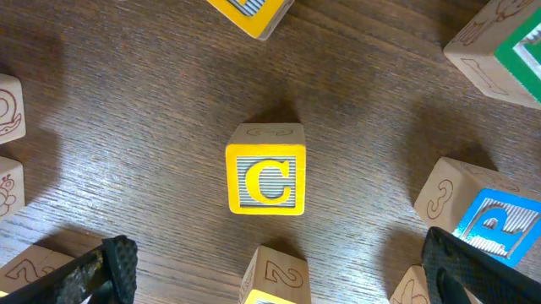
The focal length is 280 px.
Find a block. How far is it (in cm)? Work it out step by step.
Position in the image: (265, 150)
Opposite edges: (226, 169), (304, 169)
Span in the image = 304 − 226 = 78 px
Actual span ≈ 2.9 cm
Depth = focal length × actual span ÷ span in the image = 280 × 2.9 ÷ 78 = 10.4 cm
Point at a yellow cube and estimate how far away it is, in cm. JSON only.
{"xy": [256, 15], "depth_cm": 8.3}
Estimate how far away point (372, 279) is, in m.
0.15
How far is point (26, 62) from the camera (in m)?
0.12
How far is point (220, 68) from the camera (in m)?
0.12
